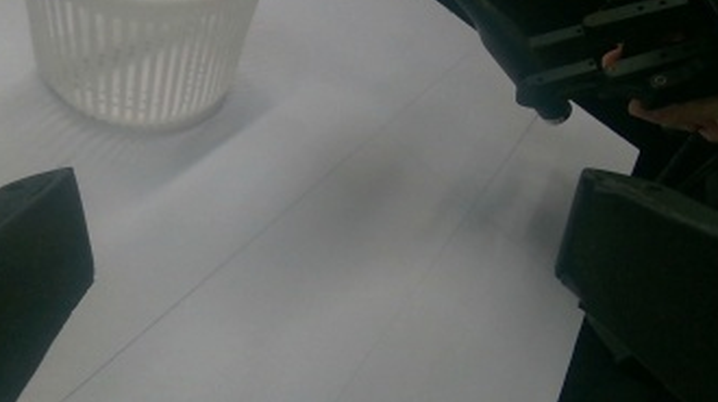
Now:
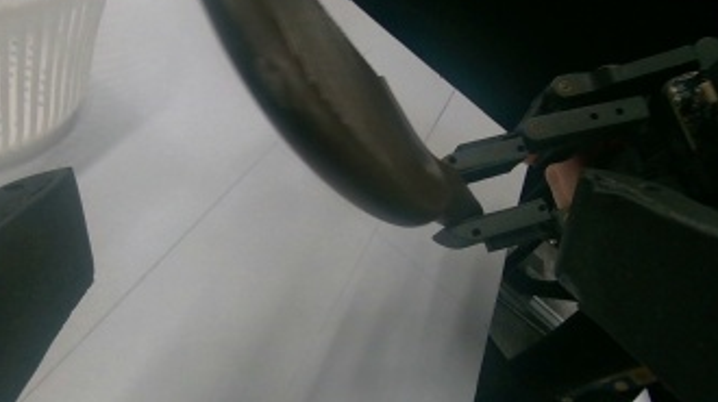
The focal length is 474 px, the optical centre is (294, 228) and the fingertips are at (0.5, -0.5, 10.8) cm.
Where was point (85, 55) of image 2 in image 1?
[233, 53]
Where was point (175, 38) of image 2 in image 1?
[300, 44]
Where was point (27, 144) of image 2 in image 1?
[184, 118]
